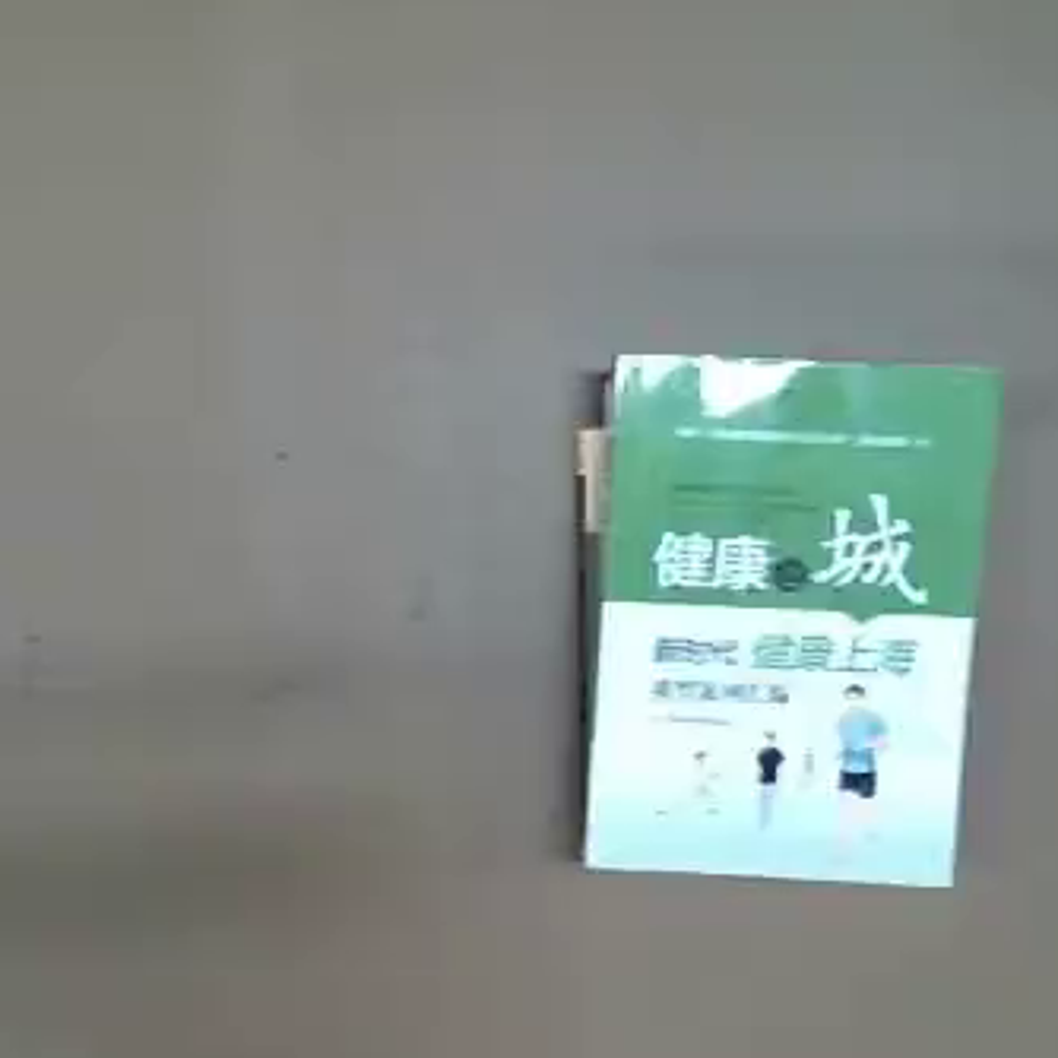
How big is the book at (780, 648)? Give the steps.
True size ≈ 23.5 cm
Opposite edges: (768, 874), (796, 362)
Size in pixels = √((796 - 768)² + (874 - 362)²) = 513 px
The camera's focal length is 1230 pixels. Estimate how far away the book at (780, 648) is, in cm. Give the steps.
Distance = focal length × true size / size in pixels = 1230 × 23.5 / 513 = 56.3 cm
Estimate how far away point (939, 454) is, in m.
0.550
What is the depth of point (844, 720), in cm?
56.4
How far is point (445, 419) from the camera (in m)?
0.592
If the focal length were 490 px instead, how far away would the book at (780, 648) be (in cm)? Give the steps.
Distance = focal length × true size / size in pixels = 490 × 23.5 / 513 = 22.4 cm
